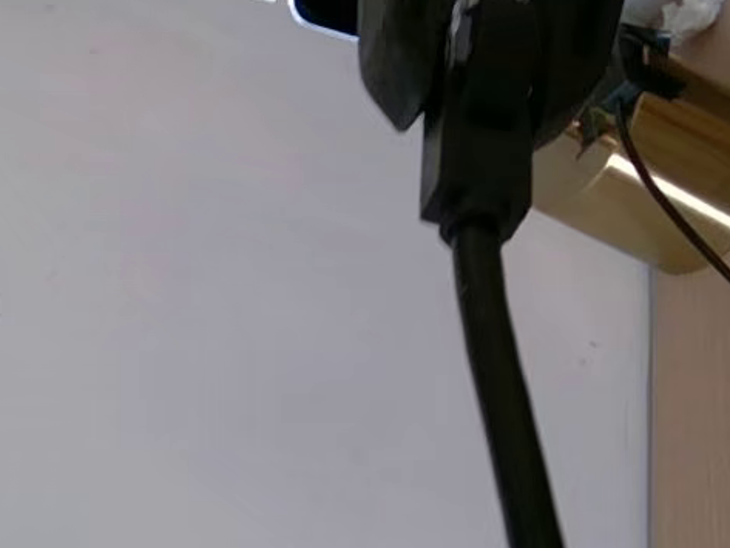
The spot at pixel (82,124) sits 21.8 in from the camera.
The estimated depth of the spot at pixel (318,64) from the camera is 26.1 in.
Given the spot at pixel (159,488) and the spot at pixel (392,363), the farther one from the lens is the spot at pixel (392,363).
